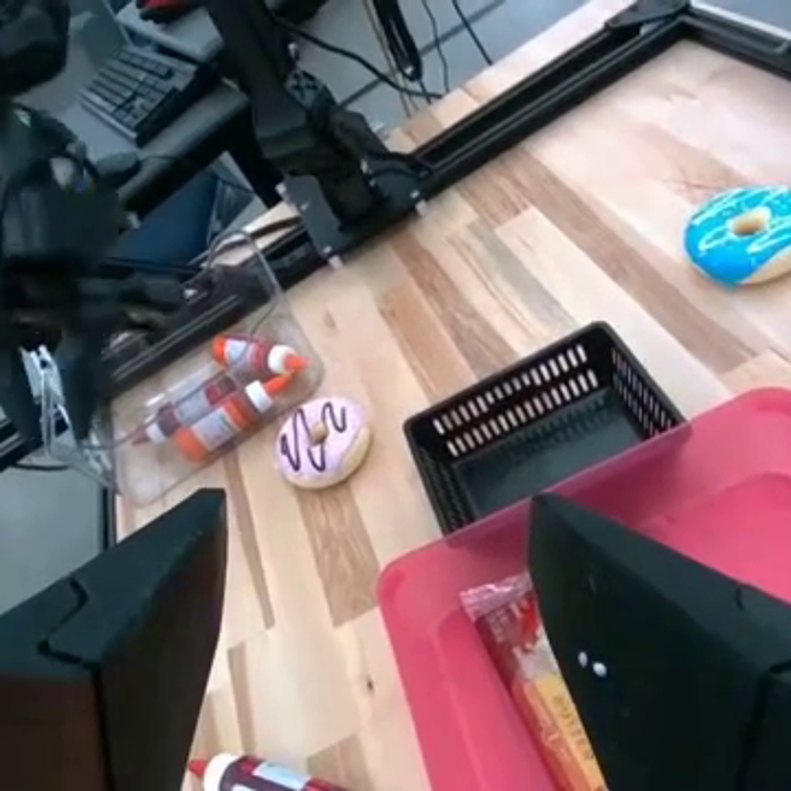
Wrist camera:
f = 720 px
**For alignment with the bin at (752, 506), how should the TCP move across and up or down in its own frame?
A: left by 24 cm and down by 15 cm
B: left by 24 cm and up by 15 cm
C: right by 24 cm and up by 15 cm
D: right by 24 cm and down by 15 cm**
D

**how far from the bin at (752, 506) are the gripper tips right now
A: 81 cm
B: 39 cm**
B

